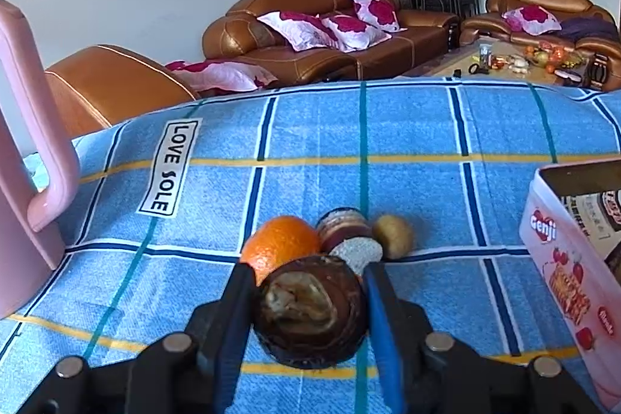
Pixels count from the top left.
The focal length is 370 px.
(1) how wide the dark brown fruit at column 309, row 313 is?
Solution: 3.4 cm
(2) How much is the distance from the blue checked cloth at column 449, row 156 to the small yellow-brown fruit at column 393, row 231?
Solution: 9.0 cm
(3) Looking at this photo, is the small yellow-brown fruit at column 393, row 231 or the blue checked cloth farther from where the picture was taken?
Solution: the blue checked cloth
